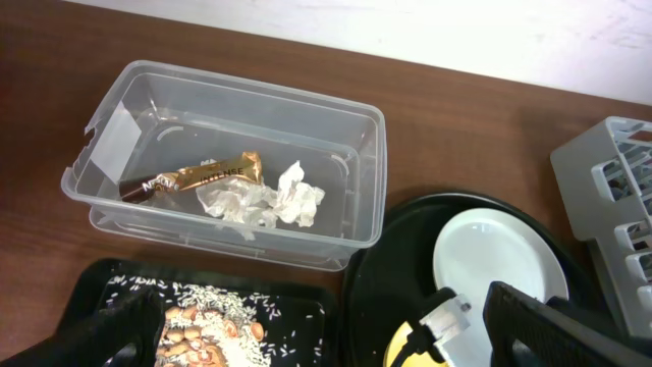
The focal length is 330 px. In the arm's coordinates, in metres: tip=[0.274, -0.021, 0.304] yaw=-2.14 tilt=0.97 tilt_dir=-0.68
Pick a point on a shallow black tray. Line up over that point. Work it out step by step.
Shallow black tray: at (300, 300)
Spot straight below the gripper: (278, 349)
Gap right in the image ≈ 0.020 m
Gap up in the image ≈ 0.053 m
Image right, in the arm's axes = (cos(yaw), sin(yaw)) = (cos(-2.14), sin(-2.14)) = (-0.539, -0.842)
Image up, in the arm's axes = (-sin(yaw), cos(yaw)) = (0.842, -0.539)
Move = gap right × image right + gap up × image up = 0.020 × (-0.539, -0.842) + 0.053 × (0.842, -0.539) = (0.034, -0.045) m
New position = tip + move = (0.274, -0.021) + (0.034, -0.045) = (0.308, -0.066) m
Distance to move = √(0.034² + (-0.045)²) = 0.056 m
Lined up to begin with (within 0.02 m)? 0.056 ≥ 0.02, so no
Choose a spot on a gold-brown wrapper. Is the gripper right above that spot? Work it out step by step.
Gold-brown wrapper: at (242, 167)
Spot straight below the gripper: (278, 349)
Gap right in the image ≈ -0.061 m
Gap up in the image ≈ 0.197 m
Image right, in the arm's axes = (cos(yaw), sin(yaw)) = (cos(-2.14), sin(-2.14)) = (-0.539, -0.842)
Image up, in the arm's axes = (-sin(yaw), cos(yaw)) = (0.842, -0.539)
Move = gap right × image right + gap up × image up = -0.061 × (-0.539, -0.842) + 0.197 × (0.842, -0.539) = (0.199, -0.055) m
New position = tip + move = (0.274, -0.021) + (0.199, -0.055) = (0.473, -0.076) m
Distance to move = √(0.199² + (-0.055)²) = 0.206 m
Lined up (within 0.02 m)? 0.206 ≥ 0.02, so no
